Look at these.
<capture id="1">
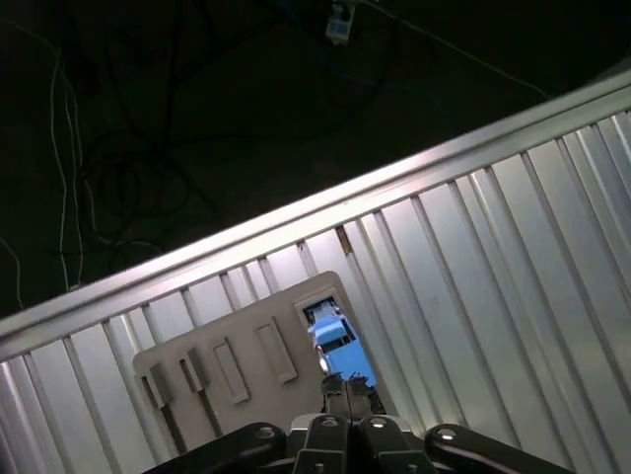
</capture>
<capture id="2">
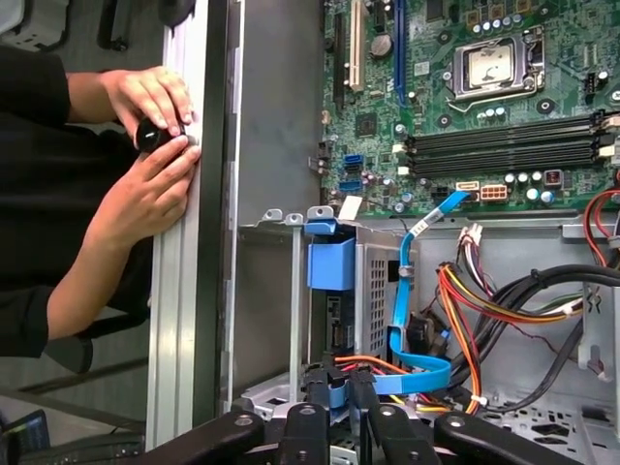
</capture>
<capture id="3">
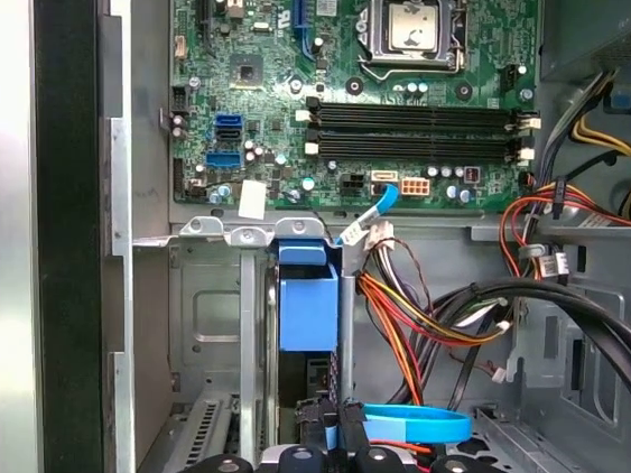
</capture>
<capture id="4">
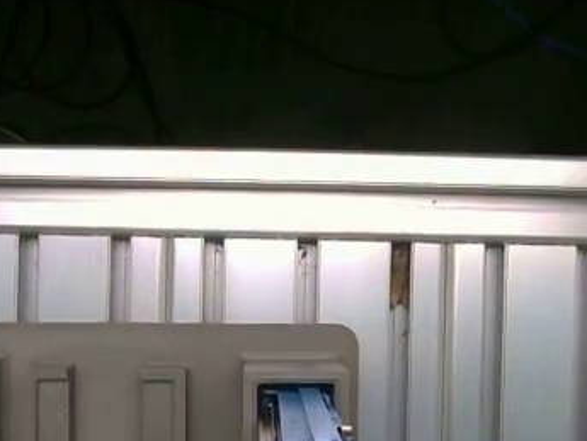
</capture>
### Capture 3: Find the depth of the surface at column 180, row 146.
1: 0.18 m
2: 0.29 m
2: 0.29 m

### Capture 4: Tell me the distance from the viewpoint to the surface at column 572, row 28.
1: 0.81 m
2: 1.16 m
2: 1.16 m

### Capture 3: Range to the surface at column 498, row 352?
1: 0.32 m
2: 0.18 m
1: 0.32 m

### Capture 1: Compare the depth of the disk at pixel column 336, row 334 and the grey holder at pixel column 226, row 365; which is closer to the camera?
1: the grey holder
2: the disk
2: the disk

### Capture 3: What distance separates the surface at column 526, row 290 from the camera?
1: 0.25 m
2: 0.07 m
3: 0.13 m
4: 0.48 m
1: 0.25 m

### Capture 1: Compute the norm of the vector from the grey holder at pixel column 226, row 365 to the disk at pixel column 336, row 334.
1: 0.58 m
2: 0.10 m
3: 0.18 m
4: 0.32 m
3: 0.18 m

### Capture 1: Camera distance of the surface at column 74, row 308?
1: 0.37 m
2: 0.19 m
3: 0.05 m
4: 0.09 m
1: 0.37 m

